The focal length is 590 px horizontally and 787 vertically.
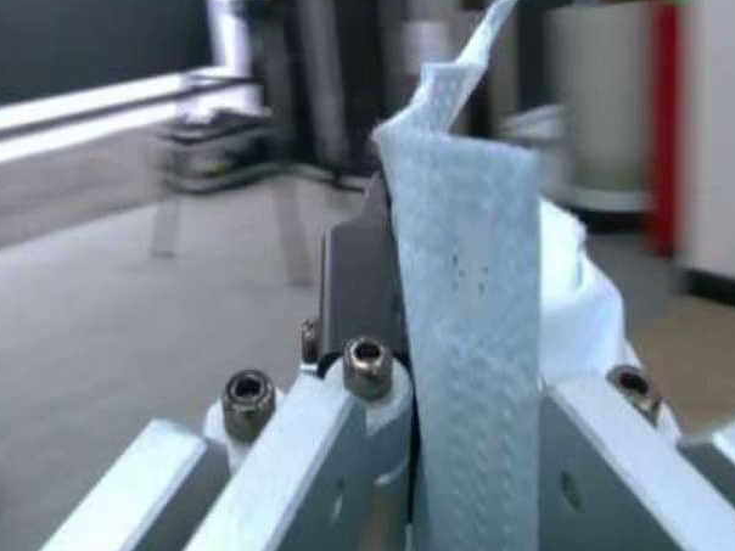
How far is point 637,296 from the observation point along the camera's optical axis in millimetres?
1395

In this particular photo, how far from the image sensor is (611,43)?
59.48 inches

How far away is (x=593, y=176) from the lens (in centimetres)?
164.3

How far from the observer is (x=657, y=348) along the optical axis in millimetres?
1225

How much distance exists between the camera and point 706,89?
120.1 cm

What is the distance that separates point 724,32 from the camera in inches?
45.26

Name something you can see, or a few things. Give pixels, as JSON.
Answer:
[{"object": "paper", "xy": [471, 285]}]

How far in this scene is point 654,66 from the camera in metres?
1.486

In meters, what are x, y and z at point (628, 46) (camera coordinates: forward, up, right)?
(1.494, 0.437, 0.661)

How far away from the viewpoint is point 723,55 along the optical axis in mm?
1159
